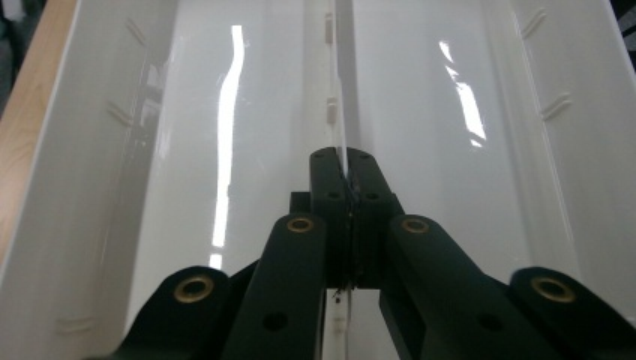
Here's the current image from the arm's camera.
> Depth order question: does the spot at pixel [35, 263] come after the spot at pixel [432, 200] going away from the camera?
No
